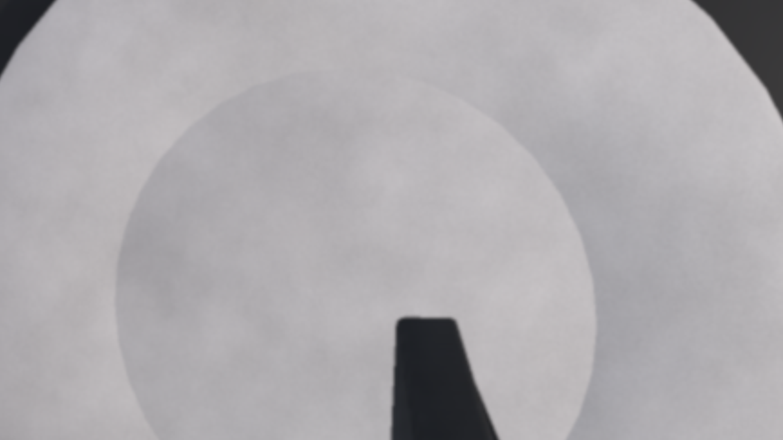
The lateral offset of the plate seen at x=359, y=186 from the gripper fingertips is 3.2 cm to the right.
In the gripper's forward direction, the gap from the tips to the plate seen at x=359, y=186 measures 11.3 cm.
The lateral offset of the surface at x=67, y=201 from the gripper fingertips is 6.2 cm to the left.
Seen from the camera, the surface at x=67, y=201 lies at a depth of 21.6 cm.
